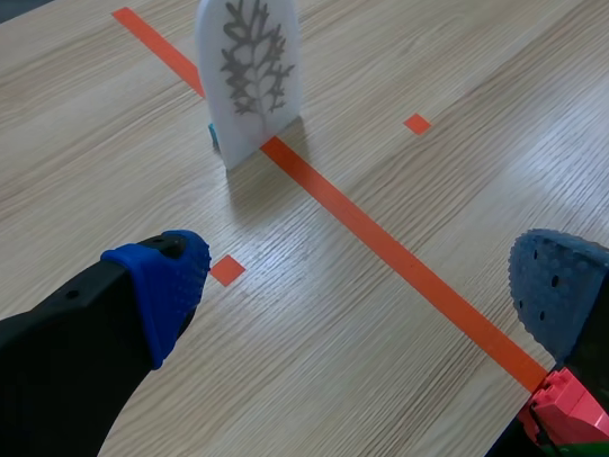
Tell me which of the surface at (403, 119) and the surface at (103, 413) is more distant from the lens. Use a full sentence.

Comparing the surface at (103, 413) and the surface at (403, 119), the more distant object is the surface at (403, 119).

What's the camera's distance to the surface at (428, 325)? Roughly is fine. Use a full sentence.

From the lens, the surface at (428, 325) is about 31 centimetres away.

What depth does the camera see the surface at (54, 8) at? Roughly is fine. Use a full sentence.

Relative to the camera, the surface at (54, 8) sits at a depth of 49 centimetres.

Please compute the straight-line distance between the surface at (103, 413) and the surface at (347, 298). Roughly is fine. Use a full sentence.

The estimated distance from the surface at (347, 298) to the surface at (103, 413) is 25 centimetres.

